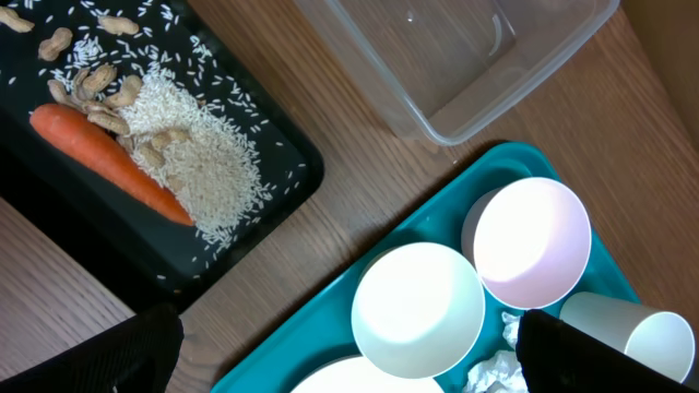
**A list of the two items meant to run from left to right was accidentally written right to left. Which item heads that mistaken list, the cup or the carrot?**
the cup

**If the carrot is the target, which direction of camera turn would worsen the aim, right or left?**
right

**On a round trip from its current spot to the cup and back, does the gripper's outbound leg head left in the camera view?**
no

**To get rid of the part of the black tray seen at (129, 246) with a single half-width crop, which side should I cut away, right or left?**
left

